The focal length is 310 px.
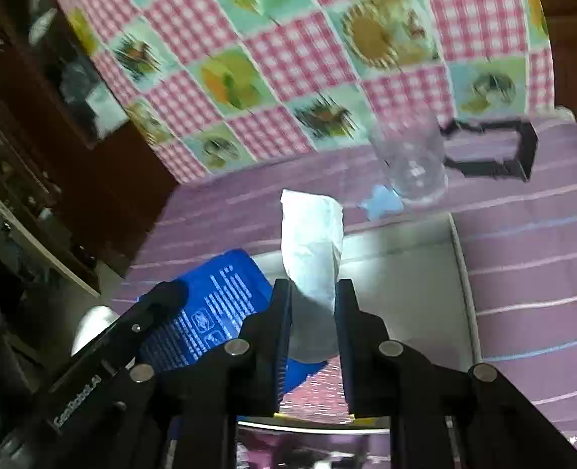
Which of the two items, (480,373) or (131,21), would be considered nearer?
(480,373)

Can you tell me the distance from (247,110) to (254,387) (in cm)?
48.1

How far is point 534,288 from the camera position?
0.698ft

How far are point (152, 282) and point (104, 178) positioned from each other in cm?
50.4

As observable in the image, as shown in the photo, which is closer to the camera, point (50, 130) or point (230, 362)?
point (230, 362)

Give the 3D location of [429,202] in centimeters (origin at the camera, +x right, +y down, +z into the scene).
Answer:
(16.9, -3.7, 34.4)

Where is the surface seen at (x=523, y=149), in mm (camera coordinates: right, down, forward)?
(277, -96, 279)

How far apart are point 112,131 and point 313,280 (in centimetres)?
74.5

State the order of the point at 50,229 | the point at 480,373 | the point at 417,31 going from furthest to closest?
the point at 50,229, the point at 417,31, the point at 480,373

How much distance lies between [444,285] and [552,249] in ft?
0.394

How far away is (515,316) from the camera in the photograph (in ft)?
0.693

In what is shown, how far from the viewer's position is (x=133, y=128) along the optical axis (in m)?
0.621

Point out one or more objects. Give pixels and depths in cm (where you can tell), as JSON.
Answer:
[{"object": "upright patterned panel", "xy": [294, 30], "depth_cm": 33.2}, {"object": "bed", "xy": [566, 262], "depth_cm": 20.4}, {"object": "tray", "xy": [462, 282]}, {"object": "glass", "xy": [414, 166]}]

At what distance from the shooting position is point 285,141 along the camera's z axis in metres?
0.533

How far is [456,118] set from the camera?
39.5 cm

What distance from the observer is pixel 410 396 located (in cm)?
6.3

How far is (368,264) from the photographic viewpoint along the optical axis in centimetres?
33.4

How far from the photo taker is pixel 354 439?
0.220 metres
